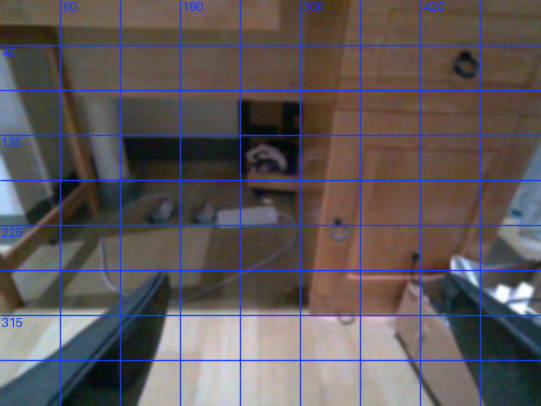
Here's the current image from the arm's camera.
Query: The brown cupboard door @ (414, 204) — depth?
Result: 692 millimeters
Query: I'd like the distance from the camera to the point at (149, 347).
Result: 90 millimeters
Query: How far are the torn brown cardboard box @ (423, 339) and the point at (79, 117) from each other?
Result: 1243 millimeters
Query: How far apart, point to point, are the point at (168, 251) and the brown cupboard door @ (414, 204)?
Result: 734 millimeters
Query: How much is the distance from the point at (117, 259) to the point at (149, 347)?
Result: 1029 millimeters
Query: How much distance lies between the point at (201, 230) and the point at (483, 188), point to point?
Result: 837 millimeters
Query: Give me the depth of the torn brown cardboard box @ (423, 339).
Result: 691 millimeters
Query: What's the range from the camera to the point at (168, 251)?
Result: 1059 millimeters
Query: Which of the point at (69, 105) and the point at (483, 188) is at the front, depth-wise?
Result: the point at (483, 188)
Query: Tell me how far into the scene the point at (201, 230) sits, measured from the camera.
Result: 1163 millimeters
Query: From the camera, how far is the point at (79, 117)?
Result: 1170 millimeters
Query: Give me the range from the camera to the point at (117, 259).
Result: 1016 millimeters
